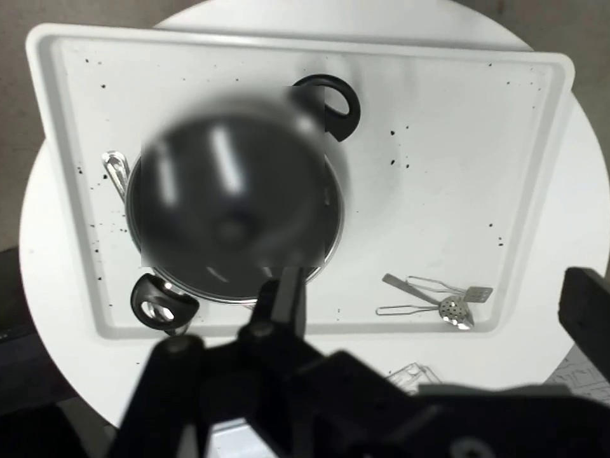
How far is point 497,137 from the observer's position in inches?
24.70

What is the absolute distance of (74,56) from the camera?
582 millimetres

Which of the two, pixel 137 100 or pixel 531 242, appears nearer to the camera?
pixel 137 100

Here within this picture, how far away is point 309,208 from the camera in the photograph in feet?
1.910

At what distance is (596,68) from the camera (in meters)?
1.261

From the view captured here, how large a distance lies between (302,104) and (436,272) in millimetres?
360

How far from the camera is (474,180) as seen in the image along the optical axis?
655 millimetres

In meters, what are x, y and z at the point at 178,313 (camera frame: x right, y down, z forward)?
(-0.165, 0.112, 0.630)

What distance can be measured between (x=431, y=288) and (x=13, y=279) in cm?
110.9

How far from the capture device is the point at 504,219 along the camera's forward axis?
2.245 feet

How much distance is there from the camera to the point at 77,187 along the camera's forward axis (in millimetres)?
656

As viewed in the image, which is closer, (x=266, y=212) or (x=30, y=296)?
(x=266, y=212)

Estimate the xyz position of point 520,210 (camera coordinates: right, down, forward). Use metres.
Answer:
(0.322, -0.028, 0.673)

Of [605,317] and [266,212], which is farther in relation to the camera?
[266,212]

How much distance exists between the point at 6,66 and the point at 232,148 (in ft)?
3.581

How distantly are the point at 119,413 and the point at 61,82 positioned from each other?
1.832 ft

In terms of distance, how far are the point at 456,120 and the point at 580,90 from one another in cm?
93.0

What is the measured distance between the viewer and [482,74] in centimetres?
59.0

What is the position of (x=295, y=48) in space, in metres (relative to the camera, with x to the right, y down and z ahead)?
(-0.010, -0.217, 0.564)

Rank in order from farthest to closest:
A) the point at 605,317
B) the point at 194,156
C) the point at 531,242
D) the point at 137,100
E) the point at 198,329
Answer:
the point at 198,329 > the point at 531,242 > the point at 137,100 > the point at 194,156 > the point at 605,317

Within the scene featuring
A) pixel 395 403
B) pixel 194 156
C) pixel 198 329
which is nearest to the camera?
pixel 395 403

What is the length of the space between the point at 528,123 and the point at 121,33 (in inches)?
20.75

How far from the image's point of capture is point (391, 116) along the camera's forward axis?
61.3cm
